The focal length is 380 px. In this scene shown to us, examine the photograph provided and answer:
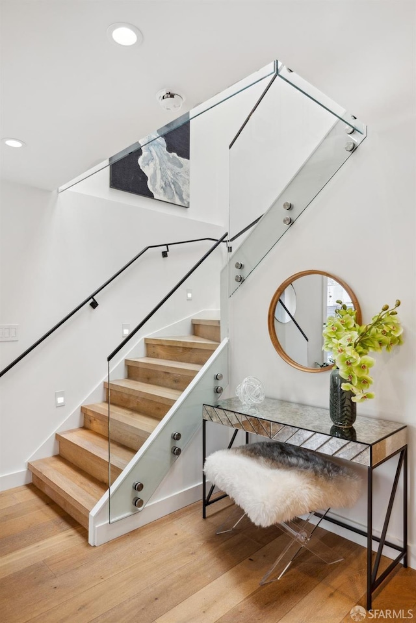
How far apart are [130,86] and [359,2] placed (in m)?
1.02

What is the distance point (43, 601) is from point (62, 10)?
2.51 metres

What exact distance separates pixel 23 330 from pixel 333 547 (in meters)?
2.70

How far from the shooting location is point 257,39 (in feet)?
5.03

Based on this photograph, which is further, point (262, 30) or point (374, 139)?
point (374, 139)

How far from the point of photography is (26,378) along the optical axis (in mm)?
3148

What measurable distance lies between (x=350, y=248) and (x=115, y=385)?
1667 mm

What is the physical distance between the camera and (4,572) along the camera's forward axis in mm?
2033

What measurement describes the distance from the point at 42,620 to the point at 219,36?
8.46 ft

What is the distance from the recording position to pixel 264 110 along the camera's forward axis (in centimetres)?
269

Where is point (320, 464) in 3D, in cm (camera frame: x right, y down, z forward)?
(64, 87, 218)

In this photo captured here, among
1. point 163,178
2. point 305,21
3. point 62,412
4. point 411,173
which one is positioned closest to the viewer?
point 305,21

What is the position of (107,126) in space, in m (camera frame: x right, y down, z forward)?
(-0.58, -1.07, 2.21)

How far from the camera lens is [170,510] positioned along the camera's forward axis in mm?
2645

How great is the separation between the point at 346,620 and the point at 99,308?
2.87 metres

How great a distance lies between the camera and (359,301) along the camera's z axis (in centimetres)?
227

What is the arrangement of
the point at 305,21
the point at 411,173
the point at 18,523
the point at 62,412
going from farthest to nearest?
the point at 62,412
the point at 18,523
the point at 411,173
the point at 305,21

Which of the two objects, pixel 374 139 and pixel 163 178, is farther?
pixel 163 178

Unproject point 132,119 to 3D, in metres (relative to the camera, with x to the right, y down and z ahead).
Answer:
(-0.42, -1.07, 2.15)

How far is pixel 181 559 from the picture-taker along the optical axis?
7.01 ft

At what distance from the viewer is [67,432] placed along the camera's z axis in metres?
3.31

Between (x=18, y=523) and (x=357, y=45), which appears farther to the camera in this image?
(x=18, y=523)

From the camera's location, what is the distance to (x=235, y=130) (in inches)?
182
